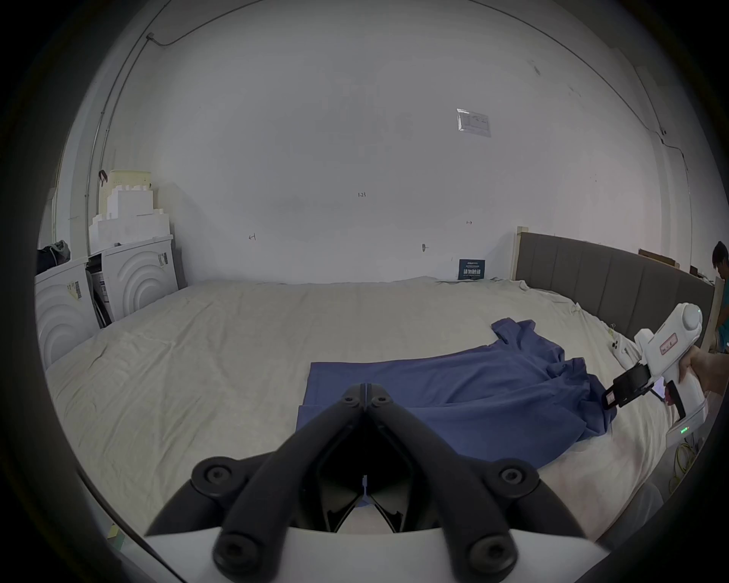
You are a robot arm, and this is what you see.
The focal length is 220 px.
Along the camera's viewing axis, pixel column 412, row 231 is 44.1 inches out.
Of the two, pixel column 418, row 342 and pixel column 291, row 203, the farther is pixel column 291, row 203.
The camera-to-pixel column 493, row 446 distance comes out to 9.2 inches.
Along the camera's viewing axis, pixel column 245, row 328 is 23.1 inches out.
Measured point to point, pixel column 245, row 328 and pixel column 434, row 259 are 39.4 inches apart.
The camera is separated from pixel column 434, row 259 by 45.9 inches.
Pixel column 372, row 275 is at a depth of 46.9 inches.
